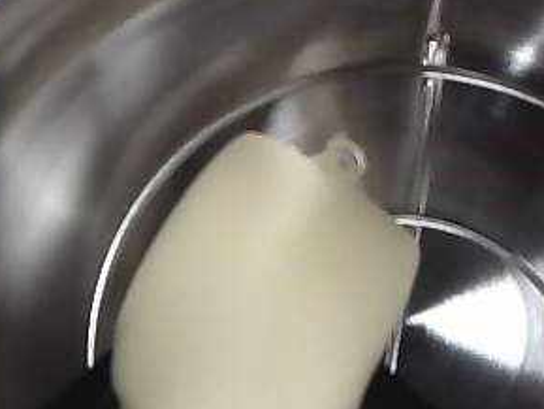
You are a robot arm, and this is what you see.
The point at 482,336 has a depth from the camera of 16cm.
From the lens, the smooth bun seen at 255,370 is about 11cm away.
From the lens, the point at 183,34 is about 13cm away.
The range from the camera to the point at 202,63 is 13cm.
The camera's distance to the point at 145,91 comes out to 13cm.
